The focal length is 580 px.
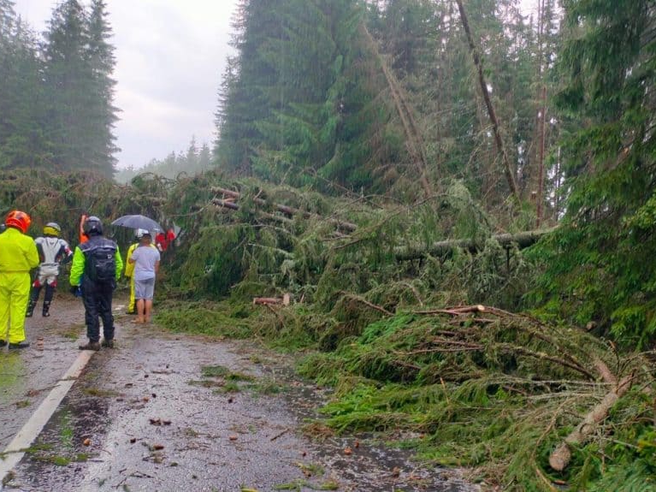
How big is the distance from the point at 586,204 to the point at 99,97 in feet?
159

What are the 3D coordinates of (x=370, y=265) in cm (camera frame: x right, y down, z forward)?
(72, 33, 965)

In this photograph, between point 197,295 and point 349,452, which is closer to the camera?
point 349,452

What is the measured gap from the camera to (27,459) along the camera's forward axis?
13.8ft

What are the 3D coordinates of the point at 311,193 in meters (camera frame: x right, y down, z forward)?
(-0.38, -1.26, 13.99)

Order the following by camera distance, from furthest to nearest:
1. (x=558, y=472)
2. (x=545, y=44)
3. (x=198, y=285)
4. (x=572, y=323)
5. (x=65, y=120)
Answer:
(x=65, y=120)
(x=545, y=44)
(x=198, y=285)
(x=572, y=323)
(x=558, y=472)

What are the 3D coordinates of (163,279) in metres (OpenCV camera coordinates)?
(-4.28, 0.87, 15.40)

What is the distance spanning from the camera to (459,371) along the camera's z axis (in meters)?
6.04

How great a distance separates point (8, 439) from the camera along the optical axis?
15.1 ft

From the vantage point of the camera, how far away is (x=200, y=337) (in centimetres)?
1004

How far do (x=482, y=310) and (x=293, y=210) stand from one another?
804 cm

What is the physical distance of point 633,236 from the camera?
700cm

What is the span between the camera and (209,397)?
611 cm

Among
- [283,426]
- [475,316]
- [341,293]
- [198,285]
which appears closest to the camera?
[283,426]

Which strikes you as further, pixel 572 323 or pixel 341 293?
pixel 341 293

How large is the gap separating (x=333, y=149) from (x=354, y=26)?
15.6ft

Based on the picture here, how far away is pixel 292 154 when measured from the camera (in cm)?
2395

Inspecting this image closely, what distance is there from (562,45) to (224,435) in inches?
280

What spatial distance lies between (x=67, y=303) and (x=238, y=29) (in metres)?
32.7

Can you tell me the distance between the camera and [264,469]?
4166 millimetres

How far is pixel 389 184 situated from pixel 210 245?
31.0ft

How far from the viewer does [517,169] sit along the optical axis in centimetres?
2042

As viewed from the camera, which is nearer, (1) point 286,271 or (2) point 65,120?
(1) point 286,271
